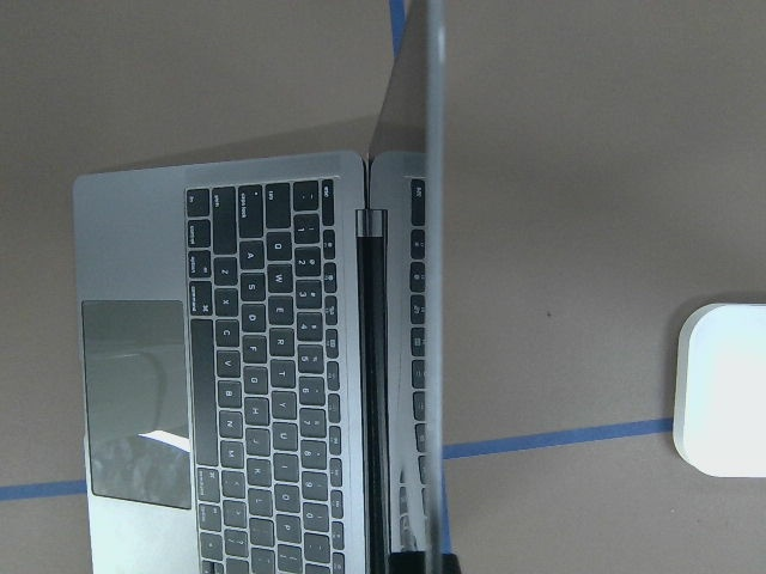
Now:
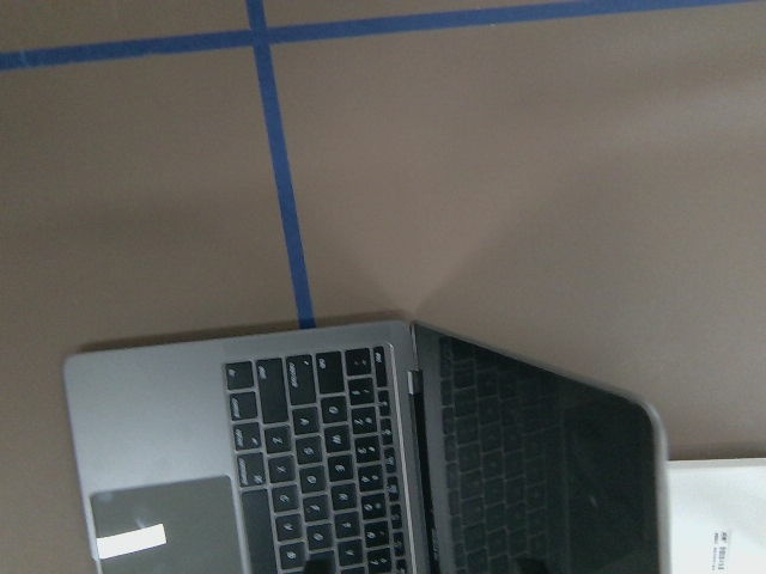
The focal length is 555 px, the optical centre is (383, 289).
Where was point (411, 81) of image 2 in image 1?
out of view
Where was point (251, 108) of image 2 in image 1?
out of view
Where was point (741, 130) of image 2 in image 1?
out of view
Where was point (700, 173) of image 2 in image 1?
out of view
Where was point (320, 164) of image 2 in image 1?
out of view
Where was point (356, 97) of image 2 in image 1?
out of view
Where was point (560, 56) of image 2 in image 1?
out of view
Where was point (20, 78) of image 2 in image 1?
out of view
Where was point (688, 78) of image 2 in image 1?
out of view
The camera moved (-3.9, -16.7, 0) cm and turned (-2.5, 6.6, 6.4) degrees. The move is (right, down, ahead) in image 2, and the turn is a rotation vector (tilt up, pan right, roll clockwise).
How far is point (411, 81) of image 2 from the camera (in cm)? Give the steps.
Same point in image 1: out of view, so can't triangulate
Depth ≈ 35.9 cm
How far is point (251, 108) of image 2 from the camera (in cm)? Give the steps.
Same point in image 1: out of view, so can't triangulate
Depth ≈ 34.7 cm
